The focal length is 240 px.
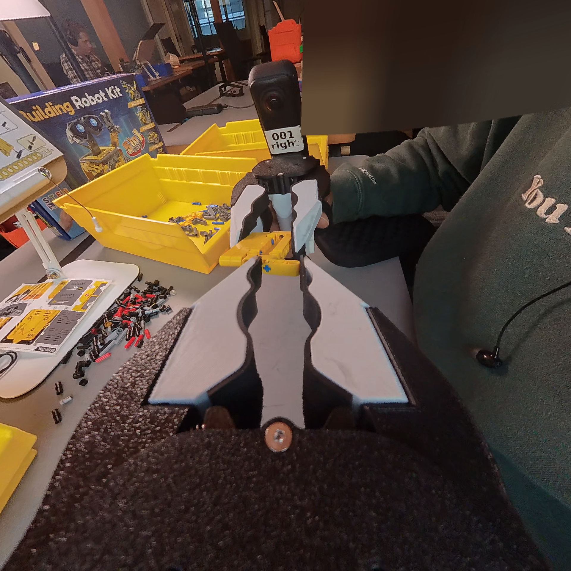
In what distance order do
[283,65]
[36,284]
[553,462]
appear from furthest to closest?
[36,284] > [283,65] > [553,462]

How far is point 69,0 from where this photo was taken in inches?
108.43

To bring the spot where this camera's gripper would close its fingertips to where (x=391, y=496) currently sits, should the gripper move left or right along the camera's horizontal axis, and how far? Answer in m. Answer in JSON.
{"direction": "right", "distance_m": 0.019}

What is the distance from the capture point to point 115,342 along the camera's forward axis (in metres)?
0.31

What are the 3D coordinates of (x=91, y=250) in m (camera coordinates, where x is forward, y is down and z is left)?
(0.472, -0.068, 0.382)

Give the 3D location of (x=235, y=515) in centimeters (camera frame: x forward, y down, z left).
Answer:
(4.1, 4.0, 0.9)

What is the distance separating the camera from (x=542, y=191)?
6.22 inches

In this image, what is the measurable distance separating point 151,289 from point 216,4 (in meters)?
6.73

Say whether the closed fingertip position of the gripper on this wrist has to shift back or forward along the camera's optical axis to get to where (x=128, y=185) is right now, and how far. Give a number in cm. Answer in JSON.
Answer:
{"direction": "forward", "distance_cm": 34.1}

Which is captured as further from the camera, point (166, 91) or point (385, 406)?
point (166, 91)

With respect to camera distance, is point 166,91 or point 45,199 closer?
point 45,199

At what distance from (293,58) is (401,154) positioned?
2.91m

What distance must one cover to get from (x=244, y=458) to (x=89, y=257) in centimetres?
55.7

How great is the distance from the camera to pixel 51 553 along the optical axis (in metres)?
0.04

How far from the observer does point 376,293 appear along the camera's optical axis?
0.32 m

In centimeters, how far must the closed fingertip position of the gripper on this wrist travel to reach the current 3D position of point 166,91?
417.0

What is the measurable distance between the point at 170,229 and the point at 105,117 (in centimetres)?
39.6

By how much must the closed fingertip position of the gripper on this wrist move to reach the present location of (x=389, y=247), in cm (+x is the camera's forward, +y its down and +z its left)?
(19.8, -4.1, -15.2)

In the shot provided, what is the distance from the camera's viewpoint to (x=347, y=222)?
1.305 ft

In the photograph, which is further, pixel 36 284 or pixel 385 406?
pixel 36 284

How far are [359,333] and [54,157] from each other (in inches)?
18.38

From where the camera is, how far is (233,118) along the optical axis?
0.84 metres

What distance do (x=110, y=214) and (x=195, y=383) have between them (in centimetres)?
38.2

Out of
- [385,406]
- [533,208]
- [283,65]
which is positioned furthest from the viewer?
[283,65]

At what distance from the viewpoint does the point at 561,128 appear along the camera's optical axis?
0.16 m

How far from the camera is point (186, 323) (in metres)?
0.09

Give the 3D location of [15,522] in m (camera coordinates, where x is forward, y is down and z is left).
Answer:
(0.199, 0.198, 0.225)
